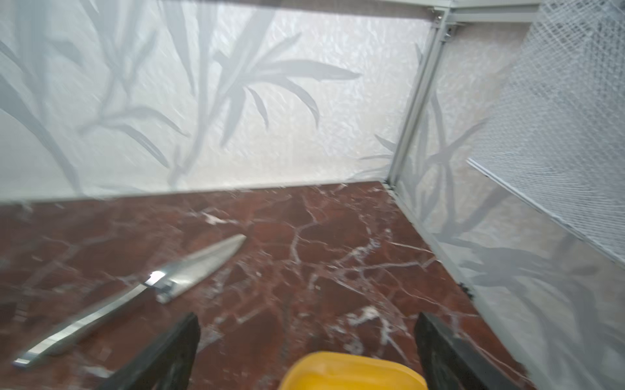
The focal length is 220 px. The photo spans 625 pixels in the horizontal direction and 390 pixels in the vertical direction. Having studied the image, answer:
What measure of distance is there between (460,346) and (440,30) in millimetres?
572

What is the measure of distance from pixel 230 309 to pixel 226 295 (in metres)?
0.02

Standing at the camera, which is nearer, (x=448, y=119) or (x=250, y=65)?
(x=250, y=65)

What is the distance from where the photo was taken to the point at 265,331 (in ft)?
1.00

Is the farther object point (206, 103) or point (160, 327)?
point (206, 103)

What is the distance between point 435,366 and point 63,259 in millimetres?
537

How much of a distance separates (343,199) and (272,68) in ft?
1.04

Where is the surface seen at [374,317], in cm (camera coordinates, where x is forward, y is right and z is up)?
(33.1, 10.5, -17.1)

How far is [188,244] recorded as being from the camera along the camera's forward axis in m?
0.41

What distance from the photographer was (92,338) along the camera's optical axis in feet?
0.93

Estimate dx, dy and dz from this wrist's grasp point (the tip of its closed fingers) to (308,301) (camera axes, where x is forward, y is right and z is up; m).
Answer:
(0.249, 0.007, -0.103)

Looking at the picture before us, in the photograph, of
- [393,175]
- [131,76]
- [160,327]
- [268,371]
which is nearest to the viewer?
[268,371]

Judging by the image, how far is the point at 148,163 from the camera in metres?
0.52

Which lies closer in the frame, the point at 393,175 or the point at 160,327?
the point at 160,327

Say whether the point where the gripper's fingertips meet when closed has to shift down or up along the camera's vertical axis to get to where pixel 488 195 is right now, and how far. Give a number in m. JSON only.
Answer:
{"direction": "up", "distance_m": 0.053}

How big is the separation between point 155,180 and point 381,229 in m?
0.55

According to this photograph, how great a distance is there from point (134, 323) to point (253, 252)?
0.610ft

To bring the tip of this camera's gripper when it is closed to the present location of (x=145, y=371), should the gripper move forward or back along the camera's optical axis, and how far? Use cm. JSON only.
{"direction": "back", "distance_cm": 3.0}

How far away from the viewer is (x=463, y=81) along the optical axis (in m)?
0.44

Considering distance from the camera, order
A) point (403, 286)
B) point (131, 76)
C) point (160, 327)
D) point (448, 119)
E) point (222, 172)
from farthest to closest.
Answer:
point (222, 172)
point (448, 119)
point (131, 76)
point (403, 286)
point (160, 327)

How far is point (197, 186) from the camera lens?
555mm

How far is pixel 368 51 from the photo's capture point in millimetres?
474

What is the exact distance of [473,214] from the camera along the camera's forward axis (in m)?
0.43

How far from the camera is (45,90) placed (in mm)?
410

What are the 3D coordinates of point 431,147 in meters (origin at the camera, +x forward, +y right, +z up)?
(0.530, 0.305, 0.111)

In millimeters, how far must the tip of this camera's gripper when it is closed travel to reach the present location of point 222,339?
263

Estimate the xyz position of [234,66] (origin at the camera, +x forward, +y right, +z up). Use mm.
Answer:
(446, -142, 248)
